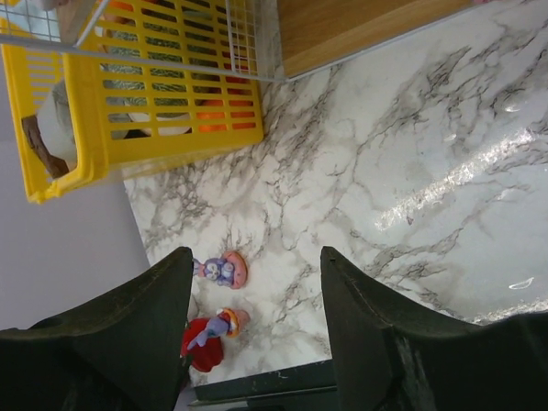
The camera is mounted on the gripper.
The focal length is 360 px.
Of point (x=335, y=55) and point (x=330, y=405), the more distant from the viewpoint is point (x=330, y=405).
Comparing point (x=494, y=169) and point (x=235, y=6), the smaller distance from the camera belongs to point (x=494, y=169).
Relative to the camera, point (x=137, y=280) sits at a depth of 108 millimeters.
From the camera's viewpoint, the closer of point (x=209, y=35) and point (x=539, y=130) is point (x=539, y=130).
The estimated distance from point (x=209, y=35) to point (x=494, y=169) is 332 millimeters.
